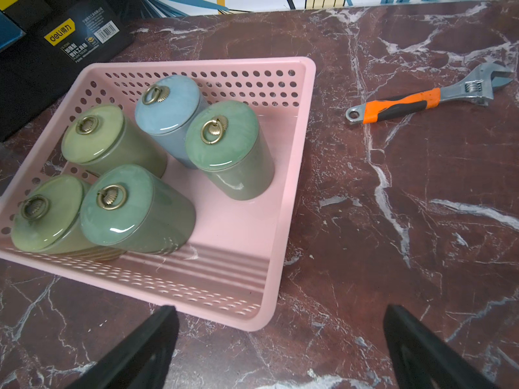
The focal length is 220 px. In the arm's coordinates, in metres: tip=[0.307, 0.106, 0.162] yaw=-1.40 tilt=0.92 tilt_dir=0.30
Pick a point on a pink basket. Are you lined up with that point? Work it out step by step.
Pink basket: at (218, 278)
Spot straight below the gripper: (303, 309)
Error right in the picture ≈ -0.098 m
Error up in the picture ≈ 0.028 m
Picture right, in the arm's axes = (cos(yaw), sin(yaw)) = (cos(-1.40), sin(-1.40)) = (0.170, -0.985)
Picture up, in the arm's axes = (-sin(yaw), cos(yaw)) = (0.985, 0.170)
Move = error right × picture right + error up × picture up = -0.098 × (0.170, -0.985) + 0.028 × (0.985, 0.170) = (0.011, 0.101) m
New position = tip + move = (0.307, 0.106) + (0.011, 0.101) = (0.318, 0.207) m
Distance to move = √(0.011² + 0.101²) = 0.102 m
Lined up (within 0.02 m)? 0.102 ≥ 0.02, so no
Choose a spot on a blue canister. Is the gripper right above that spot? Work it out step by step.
Blue canister: at (171, 103)
Spot straight below the gripper: (303, 309)
Error right in the picture ≈ -0.132 m
Error up in the picture ≈ 0.189 m
Picture right, in the arm's axes = (cos(yaw), sin(yaw)) = (cos(-1.40), sin(-1.40)) = (0.170, -0.985)
Picture up, in the arm's axes = (-sin(yaw), cos(yaw)) = (0.985, 0.170)
Move = error right × picture right + error up × picture up = -0.132 × (0.170, -0.985) + 0.189 × (0.985, 0.170) = (0.164, 0.162) m
New position = tip + move = (0.307, 0.106) + (0.164, 0.162) = (0.471, 0.268) m
Distance to move = √(0.164² + 0.162²) = 0.231 m
Lined up (within 0.02 m)? 0.231 ≥ 0.02, so no
